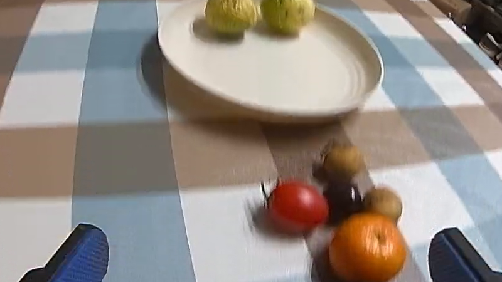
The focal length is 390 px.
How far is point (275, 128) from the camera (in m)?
0.284
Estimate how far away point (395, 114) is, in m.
0.327
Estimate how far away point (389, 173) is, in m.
0.271
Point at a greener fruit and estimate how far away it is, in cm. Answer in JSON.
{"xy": [286, 7], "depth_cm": 35.7}
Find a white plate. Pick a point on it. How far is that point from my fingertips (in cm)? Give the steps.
Where the fingertips would meet: at (268, 217), depth ≈ 13.1 cm
White plate: at (321, 73), depth ≈ 34.7 cm
Ahead = object depth - fingertip depth = 34.7 - 13.1 = 21.6 cm
Right of the fingertips ≈ 4.8 cm
Down from the fingertips ≈ -7.4 cm
Distance = sqrt(ahead^2 + right^2 + down^2) = sqrt(21.6^2 + 4.8^2 + (-7.4)^2) = 23.3 cm
